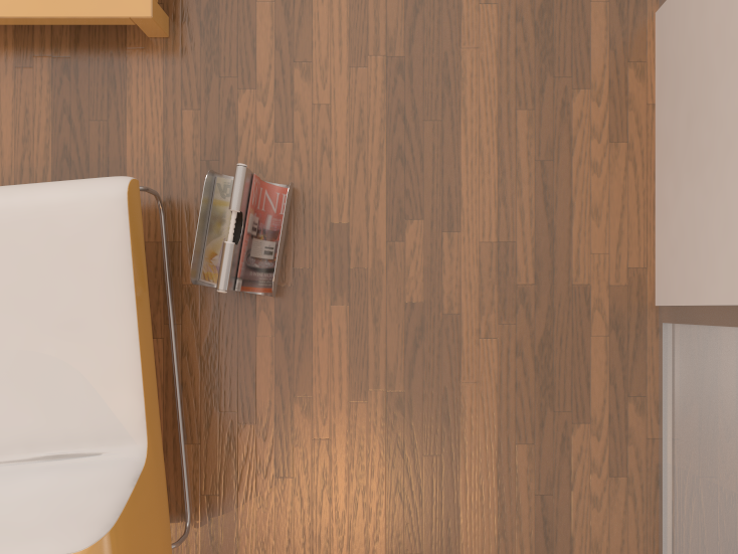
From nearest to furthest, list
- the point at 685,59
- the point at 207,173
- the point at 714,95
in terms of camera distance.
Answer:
the point at 714,95
the point at 685,59
the point at 207,173

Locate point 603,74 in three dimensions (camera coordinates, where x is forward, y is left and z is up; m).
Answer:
(2.13, -0.56, 0.48)

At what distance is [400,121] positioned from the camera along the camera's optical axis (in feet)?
7.04

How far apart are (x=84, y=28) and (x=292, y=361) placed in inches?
36.9

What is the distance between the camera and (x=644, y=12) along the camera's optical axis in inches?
84.0

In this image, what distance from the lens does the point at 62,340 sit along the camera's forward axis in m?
1.79

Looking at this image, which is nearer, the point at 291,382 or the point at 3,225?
the point at 3,225

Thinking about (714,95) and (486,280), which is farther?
(486,280)

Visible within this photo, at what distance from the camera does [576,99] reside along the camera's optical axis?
2.13 meters

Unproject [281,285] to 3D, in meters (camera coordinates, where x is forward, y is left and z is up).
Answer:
(2.14, 0.21, -0.02)

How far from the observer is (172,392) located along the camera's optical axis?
2141 millimetres

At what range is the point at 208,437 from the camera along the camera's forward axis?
84.1 inches

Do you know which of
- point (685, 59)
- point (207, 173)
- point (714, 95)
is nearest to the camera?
point (714, 95)

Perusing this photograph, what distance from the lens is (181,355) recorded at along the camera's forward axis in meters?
2.14

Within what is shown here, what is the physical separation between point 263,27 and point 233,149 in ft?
0.98

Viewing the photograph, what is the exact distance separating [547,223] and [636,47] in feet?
1.55

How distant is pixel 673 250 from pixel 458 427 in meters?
0.64

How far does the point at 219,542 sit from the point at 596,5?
1.57 metres

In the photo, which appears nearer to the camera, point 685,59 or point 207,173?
point 685,59

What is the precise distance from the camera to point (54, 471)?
174cm

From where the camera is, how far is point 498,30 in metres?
2.14

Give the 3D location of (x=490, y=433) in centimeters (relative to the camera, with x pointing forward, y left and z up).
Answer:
(211, -29, -38)

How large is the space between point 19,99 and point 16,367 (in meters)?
0.73
